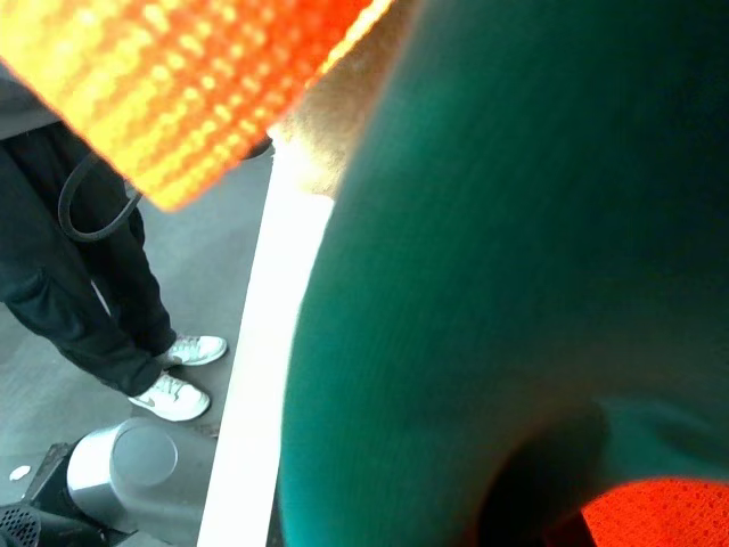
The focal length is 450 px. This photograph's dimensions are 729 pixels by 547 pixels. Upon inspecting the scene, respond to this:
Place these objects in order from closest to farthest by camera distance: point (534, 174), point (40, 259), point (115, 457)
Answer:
point (534, 174) → point (115, 457) → point (40, 259)

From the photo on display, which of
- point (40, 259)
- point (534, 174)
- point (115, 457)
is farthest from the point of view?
point (40, 259)

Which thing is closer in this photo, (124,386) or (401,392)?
(401,392)

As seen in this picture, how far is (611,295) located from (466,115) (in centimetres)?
3.4

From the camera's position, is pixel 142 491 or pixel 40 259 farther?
pixel 40 259

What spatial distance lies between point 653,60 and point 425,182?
3.2 cm

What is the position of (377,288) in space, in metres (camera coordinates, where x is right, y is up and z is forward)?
(0.003, -0.002, 0.059)

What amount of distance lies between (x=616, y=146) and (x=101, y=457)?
35.8cm

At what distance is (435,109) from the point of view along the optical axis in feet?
0.184

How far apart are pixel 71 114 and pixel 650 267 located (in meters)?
0.092

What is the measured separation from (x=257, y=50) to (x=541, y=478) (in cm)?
8.7

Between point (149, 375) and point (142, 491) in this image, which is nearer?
point (142, 491)

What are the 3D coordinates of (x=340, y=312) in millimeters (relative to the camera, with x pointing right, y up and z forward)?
(-2, -5, 60)

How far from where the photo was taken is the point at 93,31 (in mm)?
65

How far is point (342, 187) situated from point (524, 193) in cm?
2.4

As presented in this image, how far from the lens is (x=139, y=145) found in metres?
0.074

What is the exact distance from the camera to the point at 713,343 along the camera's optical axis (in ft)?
0.215

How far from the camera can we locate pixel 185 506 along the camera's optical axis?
345mm

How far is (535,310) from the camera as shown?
0.208ft

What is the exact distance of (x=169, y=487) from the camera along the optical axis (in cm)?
33.9

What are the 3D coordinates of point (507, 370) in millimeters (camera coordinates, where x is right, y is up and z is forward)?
(22, -15, 66)

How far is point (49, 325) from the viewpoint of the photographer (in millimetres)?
859

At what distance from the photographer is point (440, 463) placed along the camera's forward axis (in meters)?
0.068
